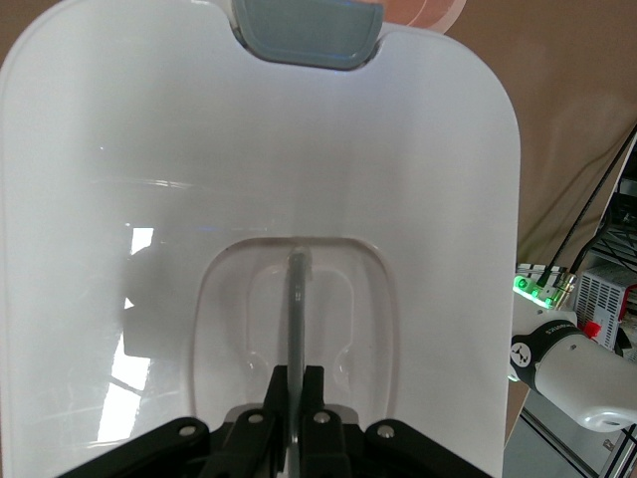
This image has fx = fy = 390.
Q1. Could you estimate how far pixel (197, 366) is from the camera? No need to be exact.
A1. 18 cm

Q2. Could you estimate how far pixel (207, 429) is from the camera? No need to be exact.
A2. 11 cm

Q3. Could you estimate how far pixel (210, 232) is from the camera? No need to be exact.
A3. 18 cm

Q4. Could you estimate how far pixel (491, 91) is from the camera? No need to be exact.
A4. 19 cm

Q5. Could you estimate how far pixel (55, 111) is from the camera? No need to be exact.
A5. 15 cm

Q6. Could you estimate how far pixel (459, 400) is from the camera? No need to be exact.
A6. 20 cm

